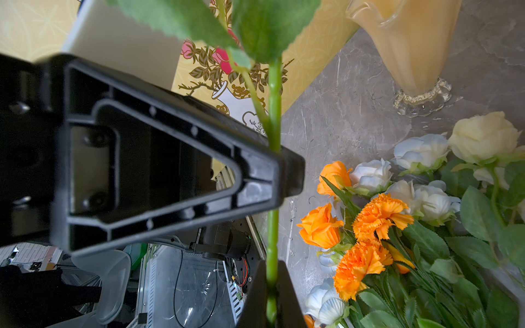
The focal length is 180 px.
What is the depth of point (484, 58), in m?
0.339
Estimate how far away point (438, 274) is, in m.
0.212
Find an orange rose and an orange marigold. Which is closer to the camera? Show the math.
Orange rose: at (320, 231), depth ≈ 25.8 cm
Orange marigold: at (365, 260), depth ≈ 20.5 cm
Depths: 20.5 < 25.8
Answer: orange marigold
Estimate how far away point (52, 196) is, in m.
0.073
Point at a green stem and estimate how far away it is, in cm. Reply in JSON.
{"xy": [270, 312], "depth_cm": 6.3}
